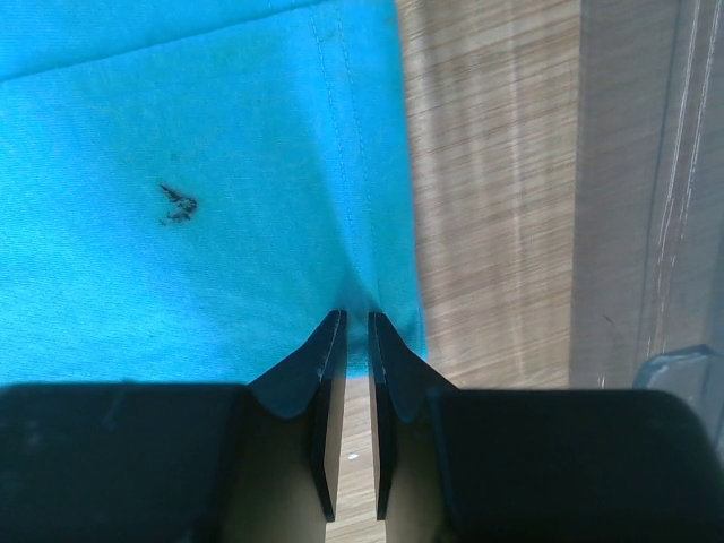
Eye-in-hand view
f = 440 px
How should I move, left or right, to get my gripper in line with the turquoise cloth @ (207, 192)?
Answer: left
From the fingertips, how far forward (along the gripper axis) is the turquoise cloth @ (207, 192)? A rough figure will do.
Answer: Close to 0.02 meters.
